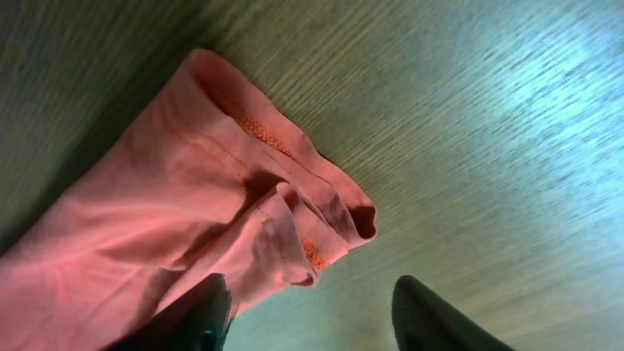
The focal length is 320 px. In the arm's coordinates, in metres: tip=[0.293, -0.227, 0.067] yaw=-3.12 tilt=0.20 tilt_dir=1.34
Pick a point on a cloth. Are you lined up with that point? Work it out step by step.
Cloth: pixel (213, 195)
Spot straight below the gripper: (317, 159)
Error right in the picture ≈ -0.051 m
Error up in the picture ≈ -0.017 m
Picture right, in the arm's axes = (cos(yaw), sin(yaw)) = (cos(-3.12), sin(-3.12)) = (-1.000, -0.022)
Picture up, in the arm's axes = (-sin(yaw), cos(yaw)) = (0.022, -1.000)
Move = error right * picture right + error up * picture up = -0.051 * (-1.000, -0.022) + (-0.017) * (0.022, -1.000) = (0.051, 0.018) m
New position = tip + move = (0.293, -0.227) + (0.051, 0.018) = (0.344, -0.209) m
Length of the move = sqrt(0.051^2 + 0.018^2) = 0.054 m
Lined up (within 0.02 m)? 0.054 >= 0.02, so no
